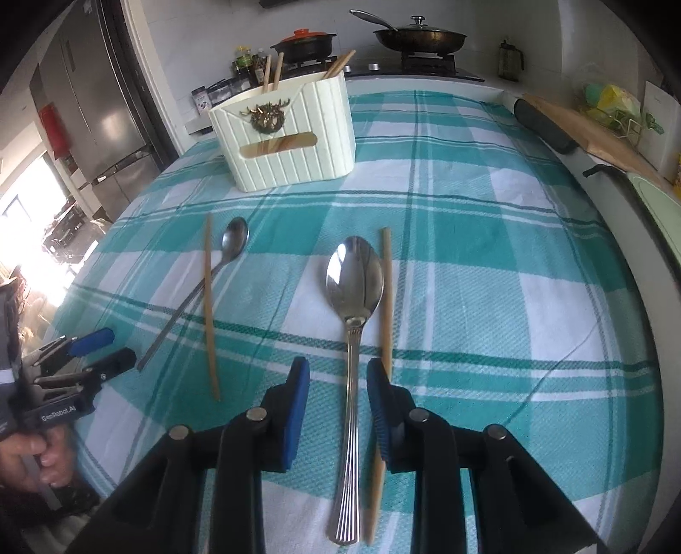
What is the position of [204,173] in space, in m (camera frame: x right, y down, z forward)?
(-0.242, -0.223, 0.401)

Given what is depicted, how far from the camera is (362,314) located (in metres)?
0.171

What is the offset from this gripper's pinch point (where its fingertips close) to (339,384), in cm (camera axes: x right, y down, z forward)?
(0.1, 1.8, 2.3)

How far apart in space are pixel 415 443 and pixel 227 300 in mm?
186

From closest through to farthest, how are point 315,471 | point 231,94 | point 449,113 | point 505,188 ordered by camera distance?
point 315,471 < point 505,188 < point 449,113 < point 231,94

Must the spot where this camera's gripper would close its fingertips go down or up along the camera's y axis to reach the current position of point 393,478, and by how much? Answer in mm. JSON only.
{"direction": "down", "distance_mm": 62}

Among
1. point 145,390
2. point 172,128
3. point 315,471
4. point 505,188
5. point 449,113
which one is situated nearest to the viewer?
point 315,471

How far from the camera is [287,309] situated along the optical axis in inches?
7.54

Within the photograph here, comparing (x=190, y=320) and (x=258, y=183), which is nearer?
(x=190, y=320)

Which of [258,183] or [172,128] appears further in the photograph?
[172,128]

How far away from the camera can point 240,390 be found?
0.520ft

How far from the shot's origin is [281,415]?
79mm

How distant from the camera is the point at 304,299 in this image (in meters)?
0.195

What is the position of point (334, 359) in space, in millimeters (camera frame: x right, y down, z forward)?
(-1, 41, 163)

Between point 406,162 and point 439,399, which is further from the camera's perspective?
point 406,162

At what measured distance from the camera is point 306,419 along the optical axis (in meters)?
0.142

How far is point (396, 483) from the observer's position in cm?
11.1

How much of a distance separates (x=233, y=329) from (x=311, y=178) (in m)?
0.202

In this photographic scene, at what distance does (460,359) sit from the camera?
0.478 feet

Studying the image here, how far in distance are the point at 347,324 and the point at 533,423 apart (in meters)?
0.140

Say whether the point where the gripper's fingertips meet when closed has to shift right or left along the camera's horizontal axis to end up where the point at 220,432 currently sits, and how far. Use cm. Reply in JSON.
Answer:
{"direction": "left", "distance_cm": 3.9}

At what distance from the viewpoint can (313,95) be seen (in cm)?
20.6

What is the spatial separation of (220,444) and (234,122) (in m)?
0.300

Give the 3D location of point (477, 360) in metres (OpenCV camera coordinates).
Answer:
(0.088, 0.041, 0.143)

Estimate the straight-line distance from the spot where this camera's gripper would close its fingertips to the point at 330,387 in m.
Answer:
0.030

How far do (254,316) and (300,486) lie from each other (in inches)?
4.95

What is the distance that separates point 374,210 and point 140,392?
0.273m
